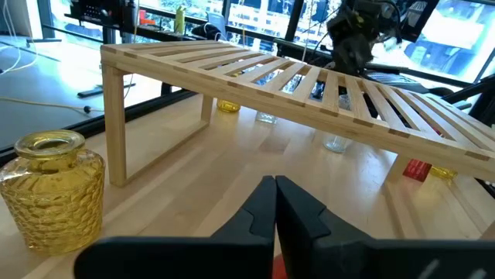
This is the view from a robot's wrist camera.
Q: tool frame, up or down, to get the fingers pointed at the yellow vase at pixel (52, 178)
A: Down.
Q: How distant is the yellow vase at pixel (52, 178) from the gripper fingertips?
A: 18.4 centimetres.
